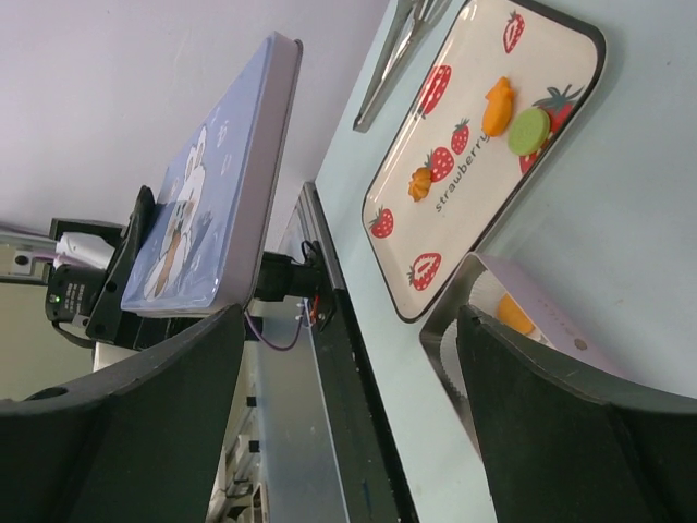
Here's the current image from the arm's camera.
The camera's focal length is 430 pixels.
Q: How far from the camera would you say point (164, 239) is (cm)? Leave out the unit.
A: 24.5
Q: How far into the scene is point (455, 34), counting from the camera (cm)? Leave out the unit.
A: 53.8
Q: I want the one farther from the camera, point (476, 29) or point (391, 216).
A: point (391, 216)
Q: Can you tell how far point (136, 134) is from the camera (cm)? Leave out the unit.
A: 86.6
Q: Which object, point (220, 239) or point (184, 40), has more distance to the camera?
A: point (184, 40)
Q: Estimate the real-world distance between point (184, 40) and point (164, 239). I need it in cm. Leave out the unit.
A: 68.9
